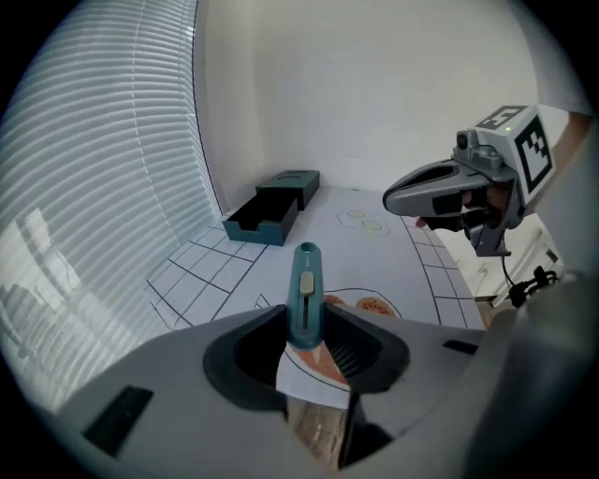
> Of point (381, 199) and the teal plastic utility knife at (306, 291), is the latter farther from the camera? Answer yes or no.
No
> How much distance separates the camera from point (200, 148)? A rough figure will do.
29 cm
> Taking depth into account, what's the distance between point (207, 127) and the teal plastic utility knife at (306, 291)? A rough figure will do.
46 cm
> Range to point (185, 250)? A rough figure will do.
27 cm
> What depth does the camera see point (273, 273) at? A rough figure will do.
22 cm
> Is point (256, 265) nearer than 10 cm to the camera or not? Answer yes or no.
No
